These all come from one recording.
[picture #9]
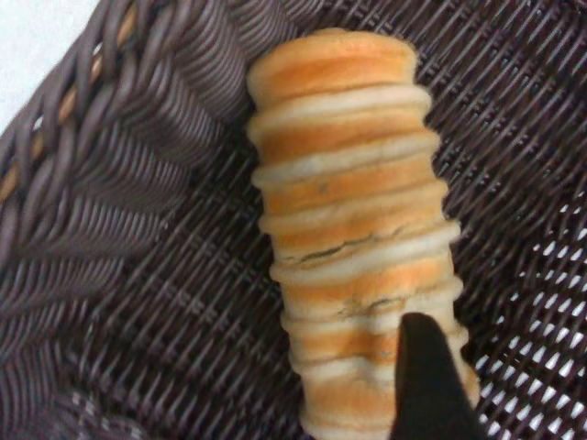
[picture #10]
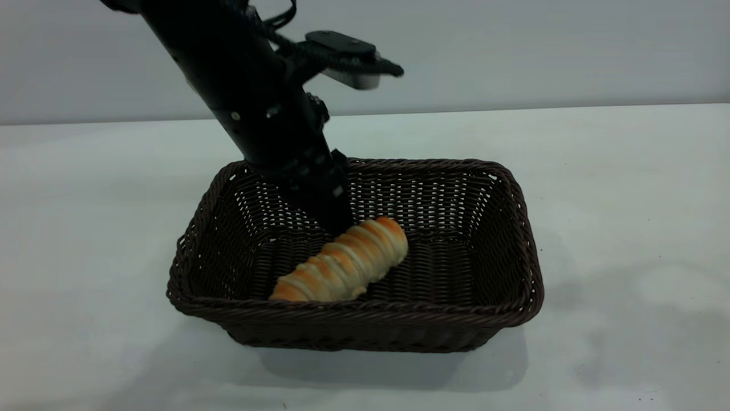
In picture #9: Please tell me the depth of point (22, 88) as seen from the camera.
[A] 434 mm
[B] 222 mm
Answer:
[B] 222 mm
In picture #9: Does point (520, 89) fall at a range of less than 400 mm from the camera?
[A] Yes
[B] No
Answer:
[A] Yes
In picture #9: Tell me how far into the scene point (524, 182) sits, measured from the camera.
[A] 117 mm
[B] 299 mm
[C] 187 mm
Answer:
[B] 299 mm
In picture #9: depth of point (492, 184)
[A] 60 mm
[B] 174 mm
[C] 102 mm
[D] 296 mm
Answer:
[D] 296 mm
